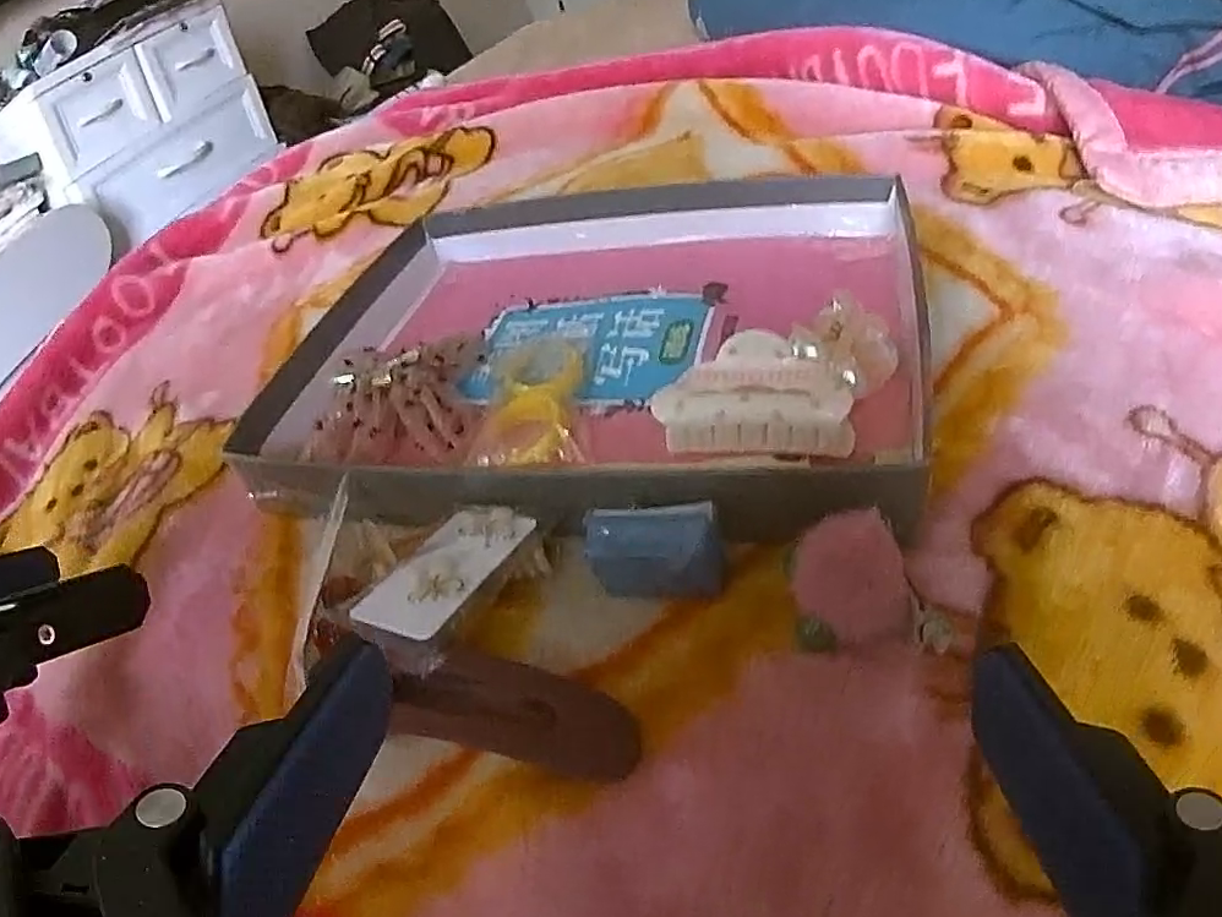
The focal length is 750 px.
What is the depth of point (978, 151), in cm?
43.2
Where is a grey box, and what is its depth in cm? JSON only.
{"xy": [563, 487], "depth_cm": 25.7}
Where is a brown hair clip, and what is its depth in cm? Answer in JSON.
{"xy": [521, 720], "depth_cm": 20.7}
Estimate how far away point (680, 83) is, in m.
0.575
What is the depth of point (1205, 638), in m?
0.186
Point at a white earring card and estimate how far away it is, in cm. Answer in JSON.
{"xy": [448, 578], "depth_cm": 23.2}
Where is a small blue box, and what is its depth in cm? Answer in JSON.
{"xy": [656, 555], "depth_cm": 23.5}
